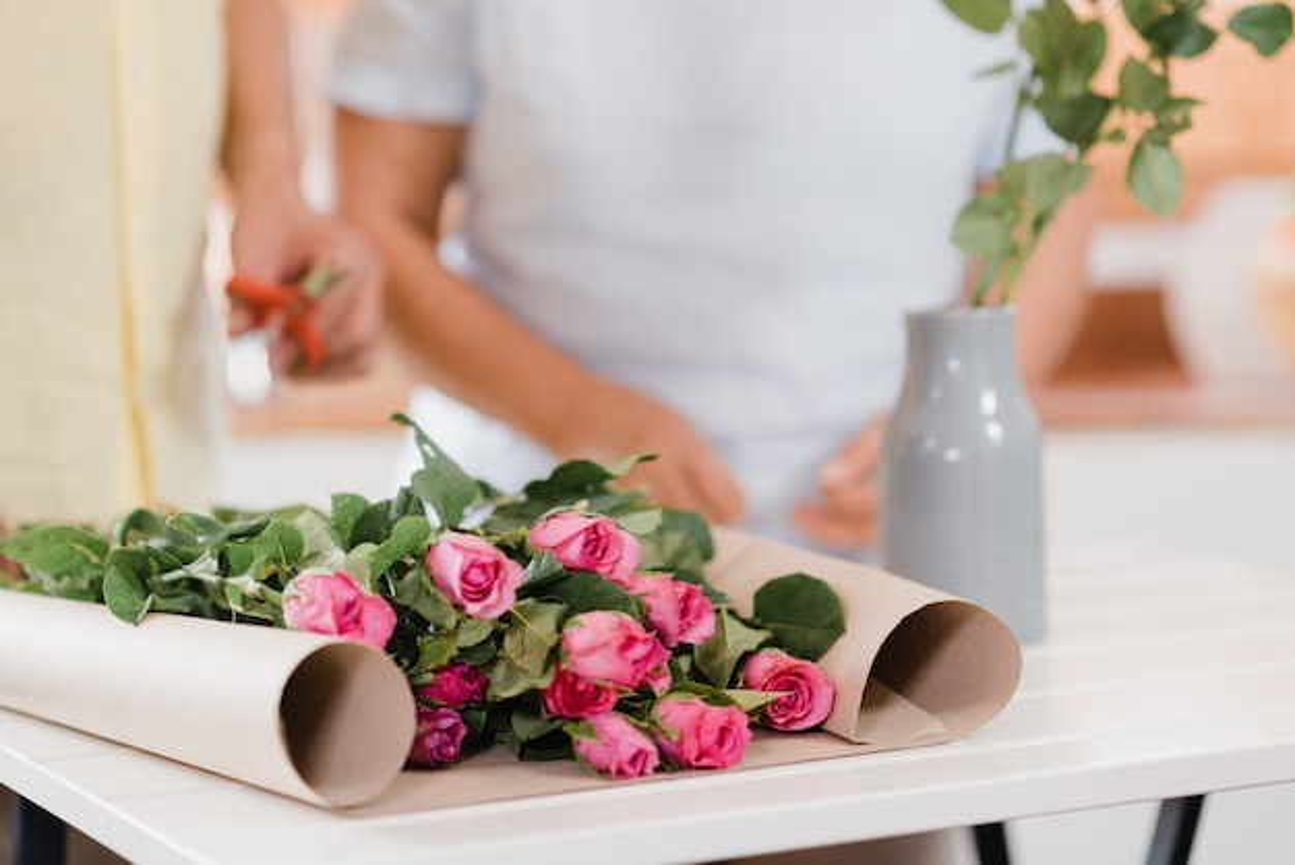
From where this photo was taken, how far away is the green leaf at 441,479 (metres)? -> approximately 1.66 meters
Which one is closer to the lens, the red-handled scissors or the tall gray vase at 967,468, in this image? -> the tall gray vase
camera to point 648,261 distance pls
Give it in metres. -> approximately 2.56 meters
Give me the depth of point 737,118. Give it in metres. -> approximately 2.52 meters
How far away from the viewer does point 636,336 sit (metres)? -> approximately 2.58 meters
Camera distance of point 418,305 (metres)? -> approximately 2.56 meters
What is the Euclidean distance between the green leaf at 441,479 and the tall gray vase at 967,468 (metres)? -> approximately 0.38 meters
